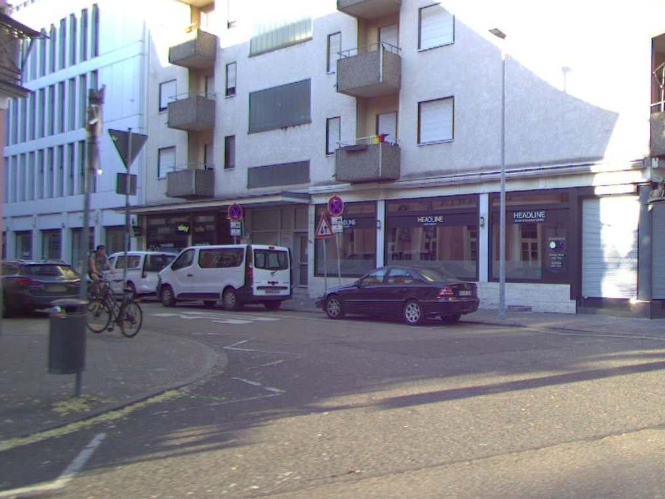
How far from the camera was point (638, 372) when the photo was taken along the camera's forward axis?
27.1ft

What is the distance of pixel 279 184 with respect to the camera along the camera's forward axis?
25.9 meters

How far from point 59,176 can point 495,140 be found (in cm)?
2819

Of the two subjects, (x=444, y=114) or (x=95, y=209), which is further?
(x=95, y=209)

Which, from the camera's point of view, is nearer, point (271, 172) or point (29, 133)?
point (271, 172)

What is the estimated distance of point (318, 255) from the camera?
20.9 metres

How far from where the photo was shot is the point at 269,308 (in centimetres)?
2038

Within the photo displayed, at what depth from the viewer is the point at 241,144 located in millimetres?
27624

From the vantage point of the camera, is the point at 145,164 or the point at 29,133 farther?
the point at 29,133

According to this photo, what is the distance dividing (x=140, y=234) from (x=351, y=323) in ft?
68.4

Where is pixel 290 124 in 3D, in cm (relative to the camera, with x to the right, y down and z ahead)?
(-156, -467, 2554)

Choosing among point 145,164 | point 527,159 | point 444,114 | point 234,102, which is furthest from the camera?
point 145,164

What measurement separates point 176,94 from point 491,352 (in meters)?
24.5

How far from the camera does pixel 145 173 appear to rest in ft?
108

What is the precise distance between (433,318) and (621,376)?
28.5ft

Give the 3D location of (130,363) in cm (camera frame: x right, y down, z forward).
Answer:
(-281, 157, 977)

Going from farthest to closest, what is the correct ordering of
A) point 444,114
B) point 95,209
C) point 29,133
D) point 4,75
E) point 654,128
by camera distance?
point 29,133 > point 95,209 > point 444,114 > point 654,128 > point 4,75

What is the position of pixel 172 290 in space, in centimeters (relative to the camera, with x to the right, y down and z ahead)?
(-504, 128, 2200)

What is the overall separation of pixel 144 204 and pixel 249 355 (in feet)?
69.0

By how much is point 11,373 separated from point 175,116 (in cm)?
2171

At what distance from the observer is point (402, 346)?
36.7 ft

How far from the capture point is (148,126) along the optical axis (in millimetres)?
33012

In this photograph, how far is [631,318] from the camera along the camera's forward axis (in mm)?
15006
